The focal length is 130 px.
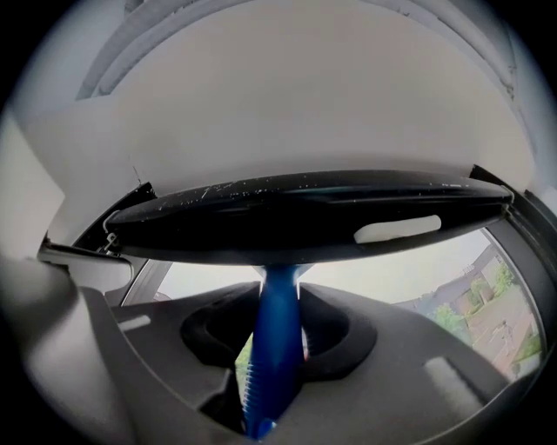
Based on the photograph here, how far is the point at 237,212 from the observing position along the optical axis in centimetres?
9.2

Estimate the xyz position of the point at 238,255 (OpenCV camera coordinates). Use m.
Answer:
(-0.032, 0.028, 0.097)

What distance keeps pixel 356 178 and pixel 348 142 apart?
128 millimetres

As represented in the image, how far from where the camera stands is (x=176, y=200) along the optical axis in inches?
4.22

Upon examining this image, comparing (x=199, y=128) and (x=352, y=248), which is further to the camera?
(x=199, y=128)

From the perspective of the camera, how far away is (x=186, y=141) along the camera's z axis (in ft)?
0.58

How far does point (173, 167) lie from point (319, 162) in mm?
272

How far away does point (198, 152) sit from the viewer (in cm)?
18.9

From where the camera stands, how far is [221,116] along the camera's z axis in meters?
0.15

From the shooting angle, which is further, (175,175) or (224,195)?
(175,175)

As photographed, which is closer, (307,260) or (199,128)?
(307,260)

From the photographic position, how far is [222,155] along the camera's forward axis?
0.19 m

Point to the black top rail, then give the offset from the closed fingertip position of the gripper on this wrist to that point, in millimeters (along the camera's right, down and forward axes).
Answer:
(305,217), offset (24, -55, -20)

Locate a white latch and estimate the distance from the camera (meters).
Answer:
(396, 229), 0.075 meters

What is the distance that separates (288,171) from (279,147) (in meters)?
0.04

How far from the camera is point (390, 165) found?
0.595 ft

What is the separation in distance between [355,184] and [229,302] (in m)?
0.11

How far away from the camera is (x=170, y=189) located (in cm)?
23.6

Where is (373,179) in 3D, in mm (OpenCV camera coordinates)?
(72, -31, 85)
